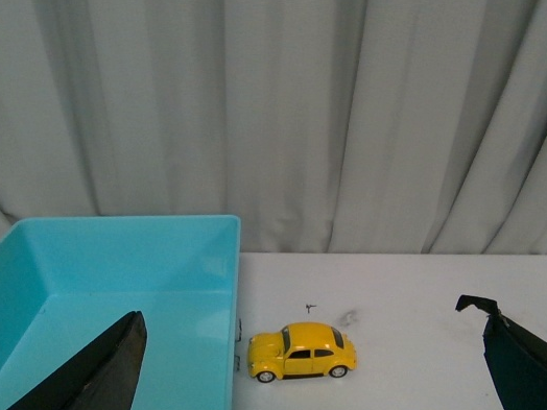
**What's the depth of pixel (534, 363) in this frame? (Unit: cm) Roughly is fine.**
8

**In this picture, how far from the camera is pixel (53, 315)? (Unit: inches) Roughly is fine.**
18

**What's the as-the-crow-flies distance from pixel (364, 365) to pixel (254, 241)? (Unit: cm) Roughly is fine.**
22

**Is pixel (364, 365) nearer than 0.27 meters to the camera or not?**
nope

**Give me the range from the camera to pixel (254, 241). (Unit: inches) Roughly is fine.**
22

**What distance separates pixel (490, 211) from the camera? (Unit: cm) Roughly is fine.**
54

